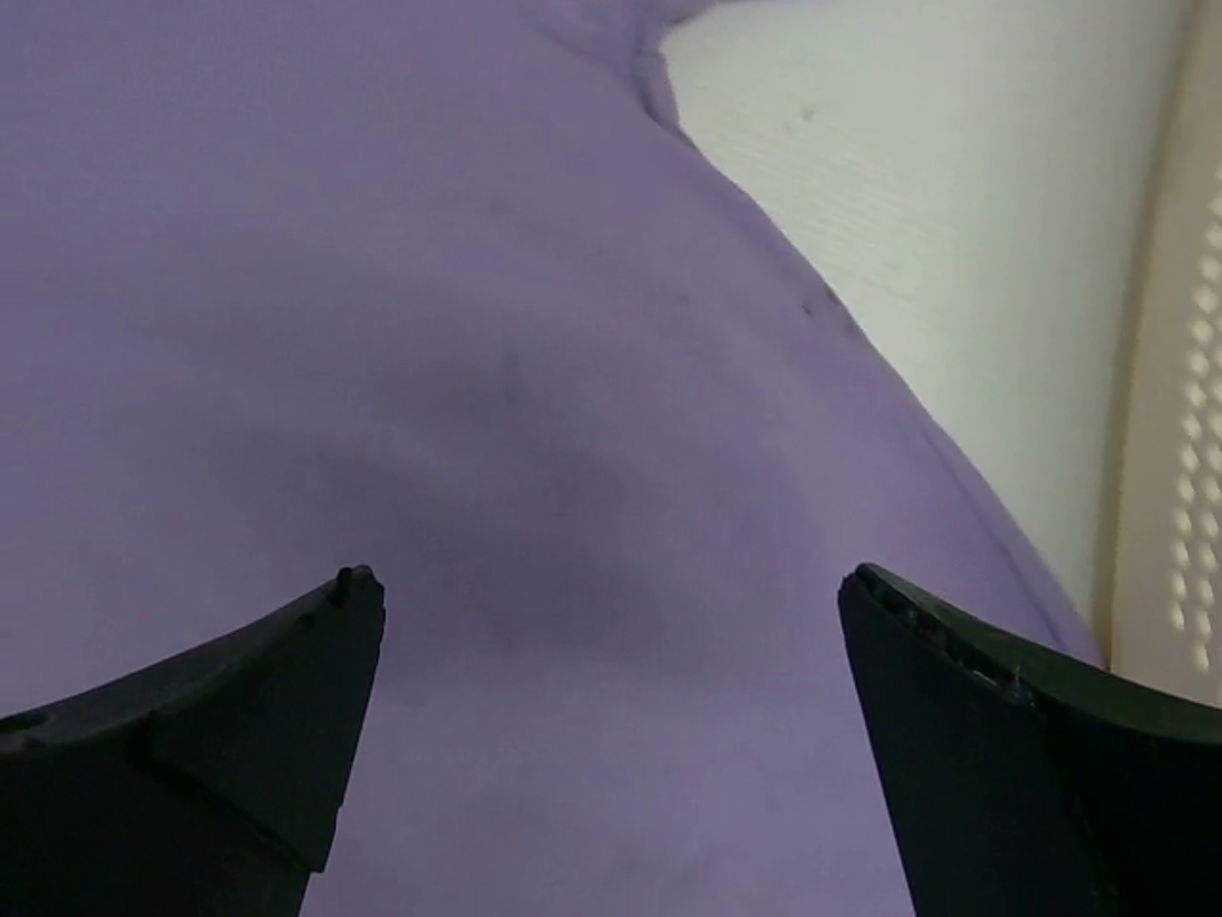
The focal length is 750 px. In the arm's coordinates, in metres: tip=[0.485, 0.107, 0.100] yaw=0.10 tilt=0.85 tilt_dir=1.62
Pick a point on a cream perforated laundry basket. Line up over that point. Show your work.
Cream perforated laundry basket: pixel (1169, 524)
Going straight down, the gripper lands at: (588, 535)
Offset right in the picture: about 0.188 m
Offset up in the picture: about 0.004 m
Picture right, in the arm's axes = (cos(yaw), sin(yaw)) = (cos(0.10), sin(0.10)) = (0.995, 0.100)
Picture up, in the arm's axes = (-sin(yaw), cos(yaw)) = (-0.100, 0.995)
Move = offset right * picture right + offset up * picture up = 0.188 * (0.995, 0.100) + 0.004 * (-0.100, 0.995) = (0.187, 0.023) m
New position = tip + move = (0.485, 0.107) + (0.187, 0.023) = (0.672, 0.130) m
Length of the move = sqrt(0.187^2 + 0.023^2) = 0.188 m
Lined up before the move (within 0.02 m)? 0.188 >= 0.02, so no
